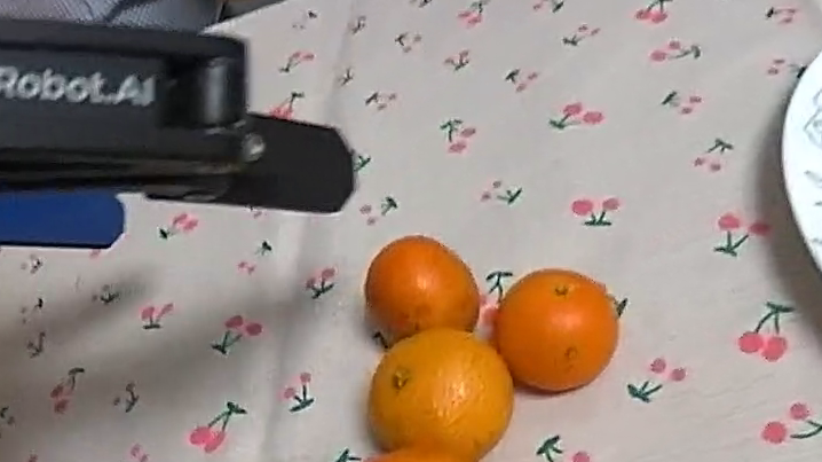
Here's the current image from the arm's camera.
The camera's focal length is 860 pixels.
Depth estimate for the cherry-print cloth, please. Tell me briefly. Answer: The cherry-print cloth is at a depth of 28 centimetres.
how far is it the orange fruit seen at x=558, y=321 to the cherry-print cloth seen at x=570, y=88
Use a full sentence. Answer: Taking depth into account, the orange fruit seen at x=558, y=321 and the cherry-print cloth seen at x=570, y=88 are 12 centimetres apart.
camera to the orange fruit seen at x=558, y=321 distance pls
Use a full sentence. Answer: The camera sees the orange fruit seen at x=558, y=321 at a depth of 20 centimetres.
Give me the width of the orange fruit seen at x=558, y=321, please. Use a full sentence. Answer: The real width of the orange fruit seen at x=558, y=321 is roughly 3 centimetres.
